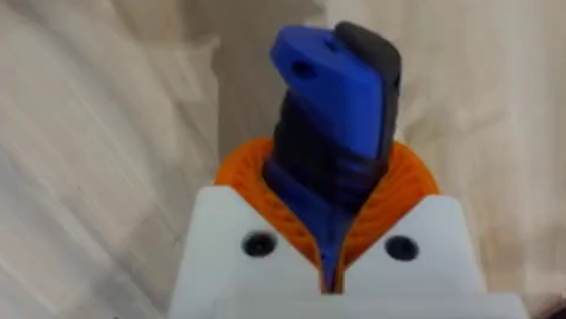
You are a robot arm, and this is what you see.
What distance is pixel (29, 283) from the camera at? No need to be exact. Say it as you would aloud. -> thirty-two centimetres
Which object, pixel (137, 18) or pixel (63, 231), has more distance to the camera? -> pixel (63, 231)
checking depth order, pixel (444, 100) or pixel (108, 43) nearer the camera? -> pixel (108, 43)
